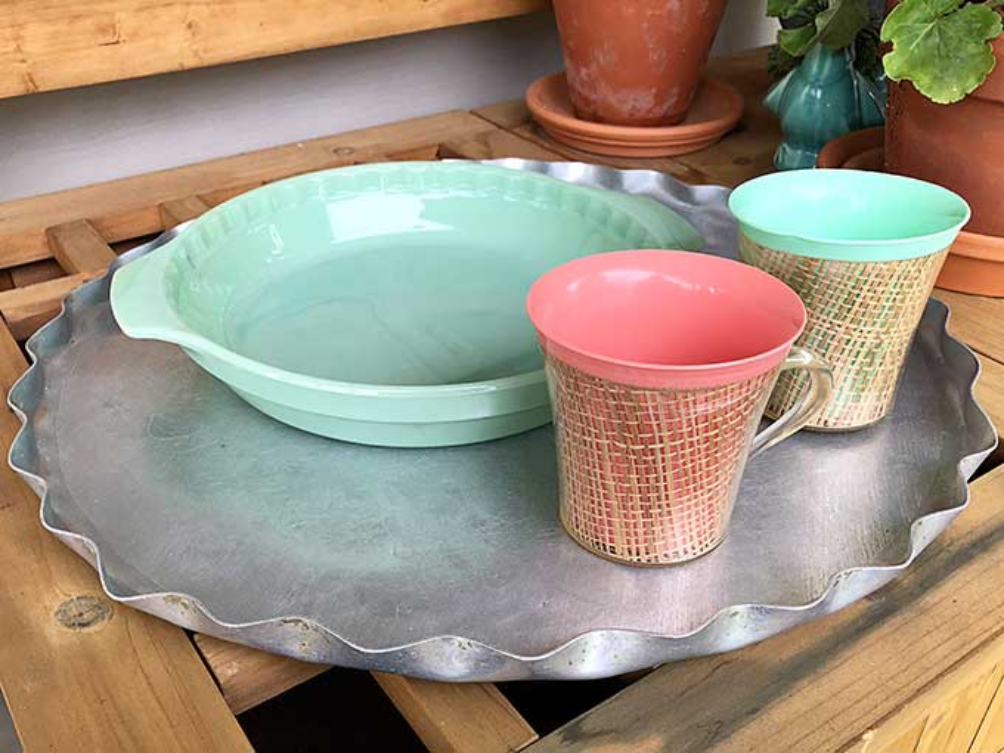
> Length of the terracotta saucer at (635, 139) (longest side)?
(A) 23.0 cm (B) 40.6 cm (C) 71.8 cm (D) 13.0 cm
(D)
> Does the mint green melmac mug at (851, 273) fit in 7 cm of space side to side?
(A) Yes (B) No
(B)
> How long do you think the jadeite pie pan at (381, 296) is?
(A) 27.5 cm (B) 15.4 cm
(A)
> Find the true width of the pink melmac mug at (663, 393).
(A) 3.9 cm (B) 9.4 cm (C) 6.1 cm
(B)
